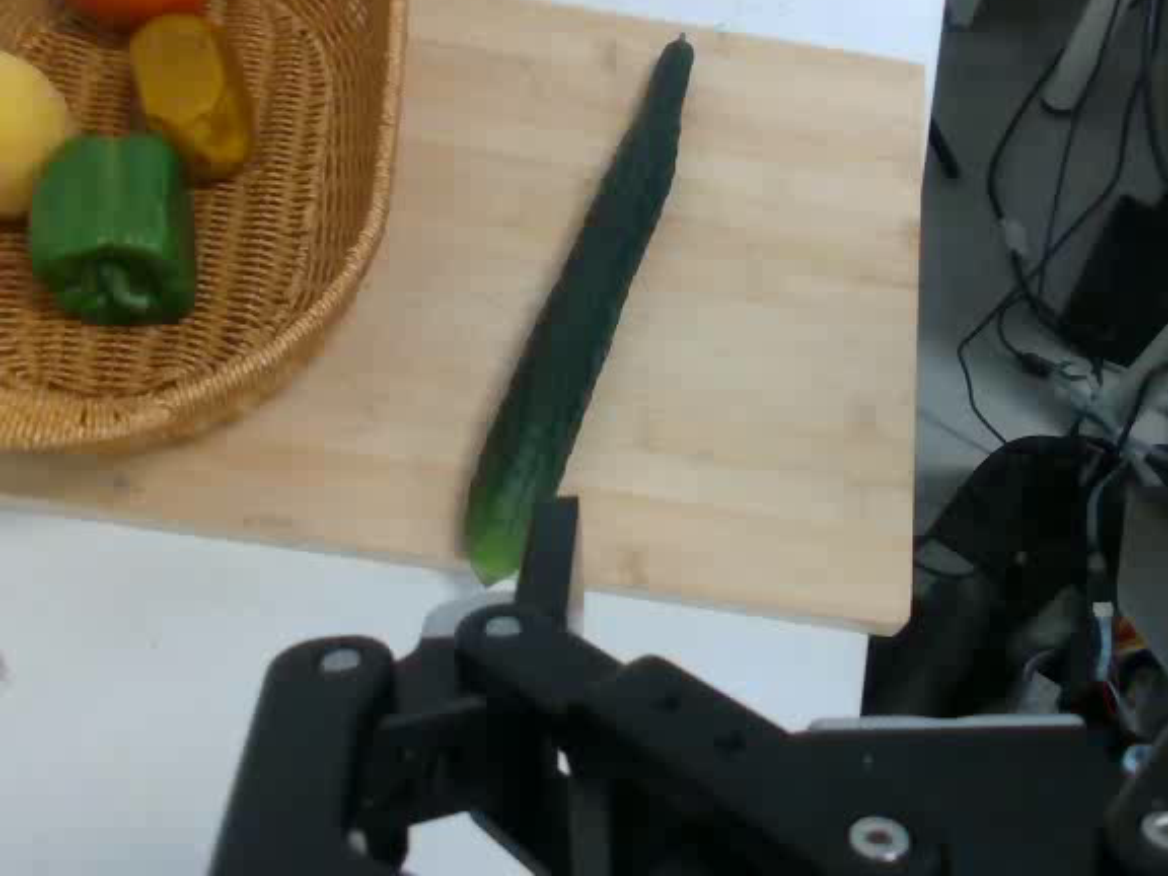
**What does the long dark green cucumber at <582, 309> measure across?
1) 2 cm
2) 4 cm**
2) 4 cm

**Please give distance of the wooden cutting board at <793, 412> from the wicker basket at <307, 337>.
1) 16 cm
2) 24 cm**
2) 24 cm

